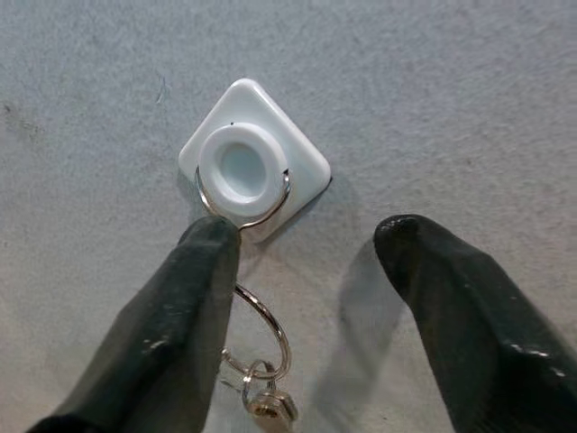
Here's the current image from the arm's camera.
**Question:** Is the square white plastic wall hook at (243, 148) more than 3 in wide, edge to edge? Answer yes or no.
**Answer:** no

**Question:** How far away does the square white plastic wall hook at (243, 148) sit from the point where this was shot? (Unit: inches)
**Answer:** 4.3 in

